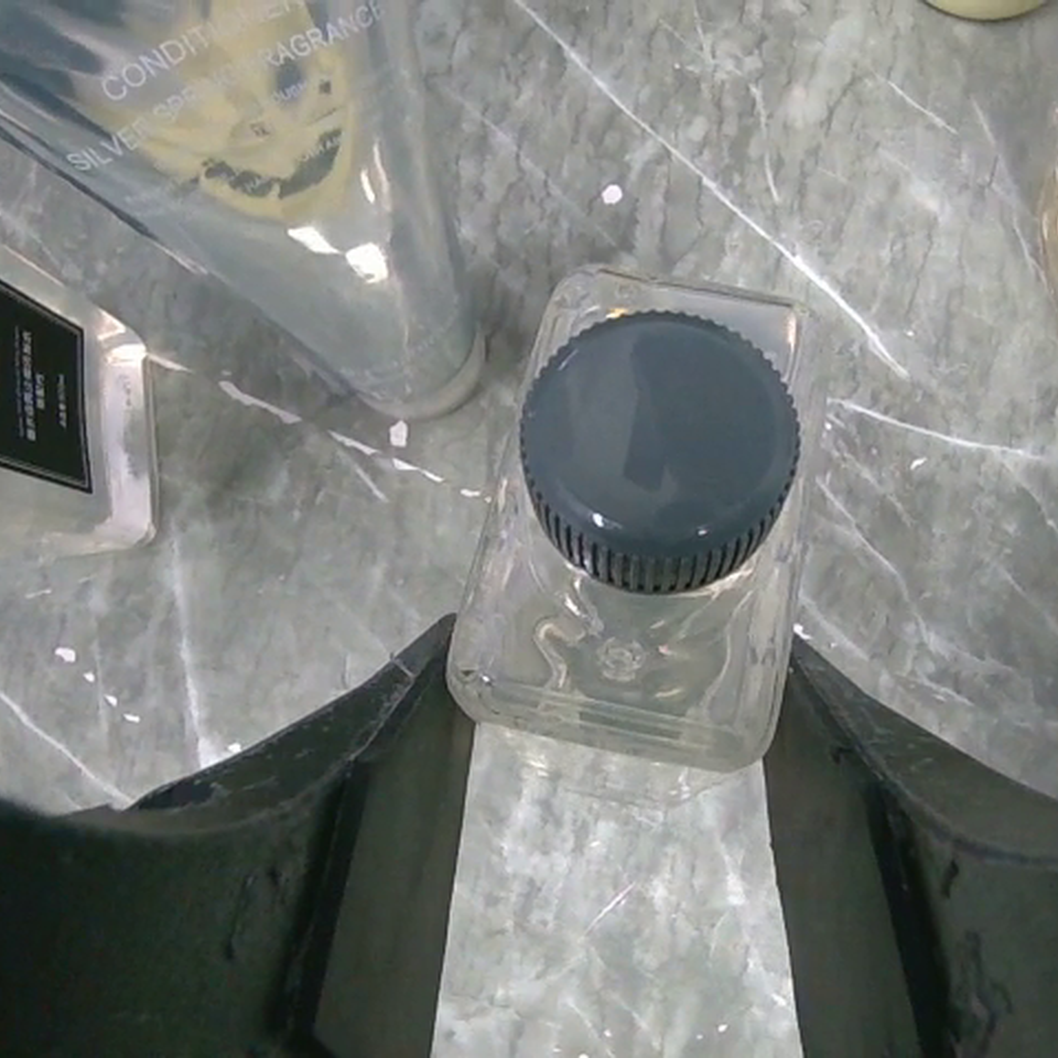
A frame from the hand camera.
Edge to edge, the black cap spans 3 centimeters.
